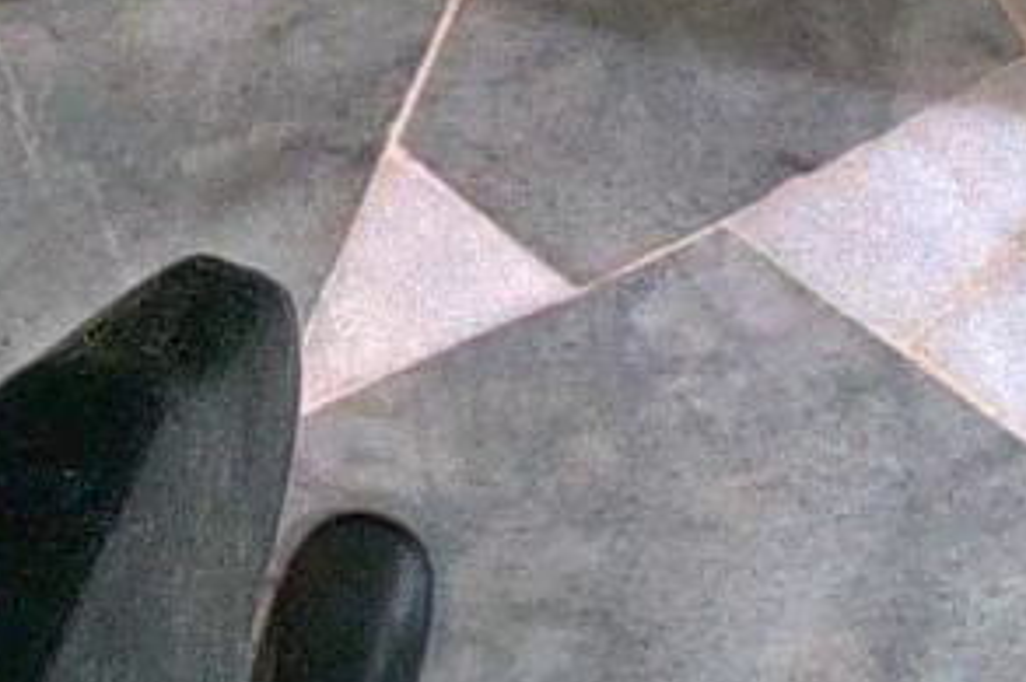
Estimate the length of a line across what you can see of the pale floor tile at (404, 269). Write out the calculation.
Physical span: about 8.0 cm
Endpoints: (369, 189), (440, 349)
Apparent span = sqrt((440 - 369)^2 + (349 - 189)^2) = 175 px
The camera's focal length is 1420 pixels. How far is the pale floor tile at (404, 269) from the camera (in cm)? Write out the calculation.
Distance = focal length * physical span / apparent span = 1420 * 8.0 / 175 = 64.9 cm
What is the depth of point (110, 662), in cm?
6.6
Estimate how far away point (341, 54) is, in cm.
64.8
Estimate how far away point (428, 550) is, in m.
0.638
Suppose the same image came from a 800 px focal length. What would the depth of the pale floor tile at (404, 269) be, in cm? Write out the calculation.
Distance = focal length * physical span / apparent span = 800 * 8.0 / 175 = 36.6 cm
